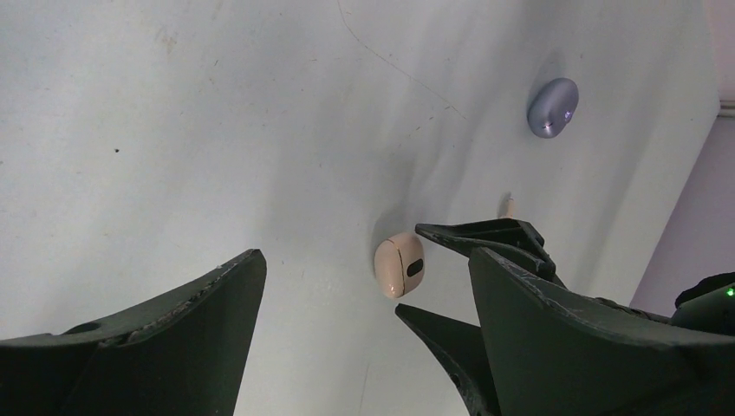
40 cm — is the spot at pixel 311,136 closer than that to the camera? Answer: yes
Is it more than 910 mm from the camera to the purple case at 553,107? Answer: no
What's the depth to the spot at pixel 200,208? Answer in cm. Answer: The depth is 21.6 cm.
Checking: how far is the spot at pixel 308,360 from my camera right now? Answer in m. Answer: I'd say 0.297 m.
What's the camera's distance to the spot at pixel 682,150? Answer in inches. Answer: Maybe 27.9 in.
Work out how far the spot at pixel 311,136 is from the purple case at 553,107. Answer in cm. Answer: Around 25.4 cm, point to point.
